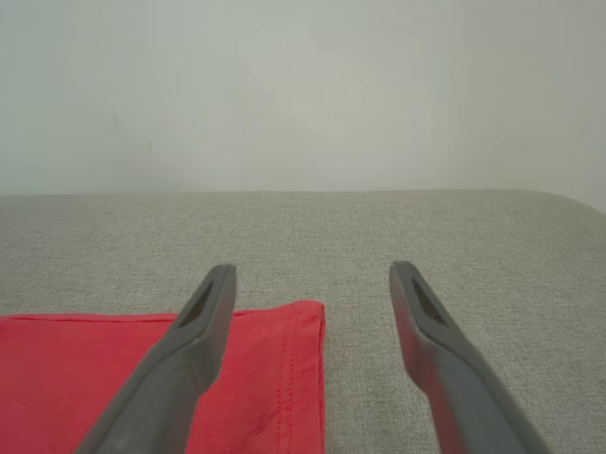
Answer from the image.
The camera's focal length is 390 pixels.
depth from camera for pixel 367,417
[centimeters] about 15.8 cm
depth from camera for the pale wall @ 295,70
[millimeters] about 455 mm
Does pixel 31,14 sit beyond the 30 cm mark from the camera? yes
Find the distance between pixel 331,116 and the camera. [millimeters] about 478 mm
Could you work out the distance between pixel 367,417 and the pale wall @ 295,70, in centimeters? about 39.6 cm
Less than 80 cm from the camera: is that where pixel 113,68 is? yes
